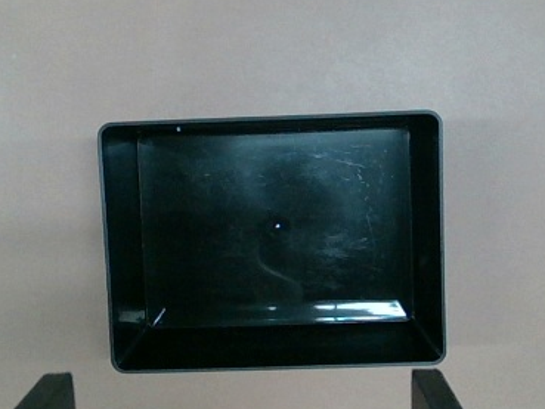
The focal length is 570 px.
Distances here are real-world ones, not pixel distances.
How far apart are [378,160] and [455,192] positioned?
0.300 feet

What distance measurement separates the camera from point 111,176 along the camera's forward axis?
548mm

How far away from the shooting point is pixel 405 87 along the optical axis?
0.61 m

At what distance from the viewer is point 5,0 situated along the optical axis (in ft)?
2.03

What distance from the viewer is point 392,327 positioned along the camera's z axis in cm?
61.6

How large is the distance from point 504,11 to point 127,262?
1.568 ft

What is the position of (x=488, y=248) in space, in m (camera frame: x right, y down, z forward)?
(0.237, 0.048, 0.626)

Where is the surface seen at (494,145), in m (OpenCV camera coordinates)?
(0.241, -0.064, 0.613)

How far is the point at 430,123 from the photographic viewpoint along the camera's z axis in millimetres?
527

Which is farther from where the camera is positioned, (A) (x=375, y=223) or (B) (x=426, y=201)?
(A) (x=375, y=223)

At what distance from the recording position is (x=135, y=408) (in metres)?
0.66

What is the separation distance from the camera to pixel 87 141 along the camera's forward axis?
0.63m

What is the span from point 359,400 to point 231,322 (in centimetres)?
16.9

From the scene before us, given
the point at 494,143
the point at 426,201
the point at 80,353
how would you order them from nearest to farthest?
the point at 426,201, the point at 494,143, the point at 80,353

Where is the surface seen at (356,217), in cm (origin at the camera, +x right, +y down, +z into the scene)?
(9.2, 1.4, 62.8)

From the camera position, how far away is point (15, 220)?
645 millimetres

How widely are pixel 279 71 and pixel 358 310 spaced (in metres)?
0.28

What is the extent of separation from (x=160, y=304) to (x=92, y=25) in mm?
318

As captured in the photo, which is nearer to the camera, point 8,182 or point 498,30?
point 498,30

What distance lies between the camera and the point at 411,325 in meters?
0.61

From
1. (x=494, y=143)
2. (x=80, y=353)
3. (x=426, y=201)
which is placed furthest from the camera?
(x=80, y=353)
